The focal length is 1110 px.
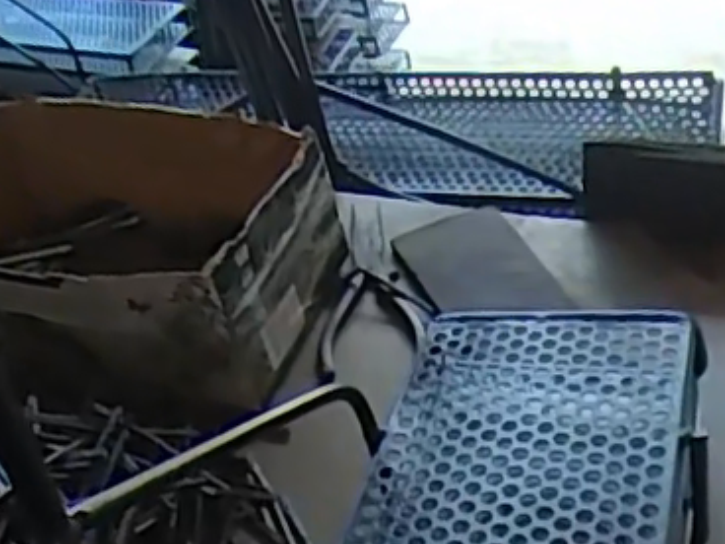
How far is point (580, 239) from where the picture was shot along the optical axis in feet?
2.630

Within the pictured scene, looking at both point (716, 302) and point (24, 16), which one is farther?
point (24, 16)

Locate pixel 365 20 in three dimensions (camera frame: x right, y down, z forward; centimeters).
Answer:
(0.6, -49.2, 217.8)

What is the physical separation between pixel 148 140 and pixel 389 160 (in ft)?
0.829

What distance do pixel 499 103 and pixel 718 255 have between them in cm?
31.9

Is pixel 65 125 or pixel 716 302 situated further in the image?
pixel 65 125

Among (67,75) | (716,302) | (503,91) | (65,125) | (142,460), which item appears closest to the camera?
(142,460)

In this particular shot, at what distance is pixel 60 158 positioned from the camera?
2.857ft

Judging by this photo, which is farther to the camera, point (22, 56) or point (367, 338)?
point (22, 56)

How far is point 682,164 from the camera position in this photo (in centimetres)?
74.6

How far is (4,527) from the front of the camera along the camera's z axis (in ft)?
1.724

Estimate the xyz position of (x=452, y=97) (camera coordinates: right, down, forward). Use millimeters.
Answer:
(83, -162, 1035)

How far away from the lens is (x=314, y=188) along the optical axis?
729mm

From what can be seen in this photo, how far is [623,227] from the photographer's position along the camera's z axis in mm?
792

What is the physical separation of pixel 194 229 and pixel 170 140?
7.4 centimetres

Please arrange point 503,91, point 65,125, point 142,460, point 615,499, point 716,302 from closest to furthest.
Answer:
1. point 615,499
2. point 142,460
3. point 716,302
4. point 65,125
5. point 503,91

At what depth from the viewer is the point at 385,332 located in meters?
0.749

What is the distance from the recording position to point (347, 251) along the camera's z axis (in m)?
0.817

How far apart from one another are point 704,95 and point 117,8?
1.090 metres

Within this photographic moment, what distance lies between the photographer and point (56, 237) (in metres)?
0.853

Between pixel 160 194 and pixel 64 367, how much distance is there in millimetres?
182

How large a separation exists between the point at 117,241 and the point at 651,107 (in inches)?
18.59

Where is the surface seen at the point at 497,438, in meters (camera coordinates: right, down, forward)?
(0.065, 0.081, 0.541)
